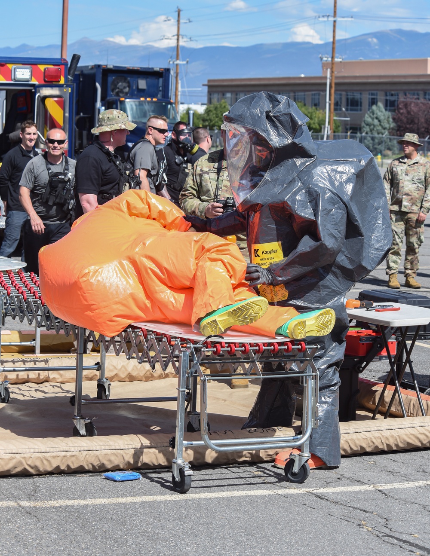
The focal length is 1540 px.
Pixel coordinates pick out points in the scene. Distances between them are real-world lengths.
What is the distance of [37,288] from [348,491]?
355 cm

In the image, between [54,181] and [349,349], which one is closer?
[349,349]

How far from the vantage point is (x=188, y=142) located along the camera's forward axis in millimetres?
19250

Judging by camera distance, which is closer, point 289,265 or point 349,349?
point 289,265

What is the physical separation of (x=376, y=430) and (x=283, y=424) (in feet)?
1.90

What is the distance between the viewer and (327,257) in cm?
806

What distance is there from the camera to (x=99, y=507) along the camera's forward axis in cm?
725

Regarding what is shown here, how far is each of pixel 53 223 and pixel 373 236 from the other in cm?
634

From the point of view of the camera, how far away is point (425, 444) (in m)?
9.38

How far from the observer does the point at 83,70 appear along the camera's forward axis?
44.5 meters

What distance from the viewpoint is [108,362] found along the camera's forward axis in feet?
40.4

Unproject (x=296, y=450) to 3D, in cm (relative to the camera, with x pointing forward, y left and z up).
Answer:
(856, -45, -96)

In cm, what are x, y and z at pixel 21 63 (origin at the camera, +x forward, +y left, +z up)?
(2273, 286, 318)

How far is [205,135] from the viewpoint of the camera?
19.0 metres

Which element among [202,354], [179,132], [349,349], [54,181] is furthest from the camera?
[179,132]

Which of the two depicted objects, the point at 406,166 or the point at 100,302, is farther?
the point at 406,166

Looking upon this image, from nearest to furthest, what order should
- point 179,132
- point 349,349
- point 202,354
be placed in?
point 202,354 < point 349,349 < point 179,132

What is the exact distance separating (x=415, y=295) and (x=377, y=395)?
2.94 feet

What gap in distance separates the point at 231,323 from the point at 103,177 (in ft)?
20.4

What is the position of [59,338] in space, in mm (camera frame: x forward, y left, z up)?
(13555, 1374, -533)

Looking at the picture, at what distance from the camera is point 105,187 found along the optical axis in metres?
13.3

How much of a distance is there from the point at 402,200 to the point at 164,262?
14.2 metres

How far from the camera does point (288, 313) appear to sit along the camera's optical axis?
25.8 ft
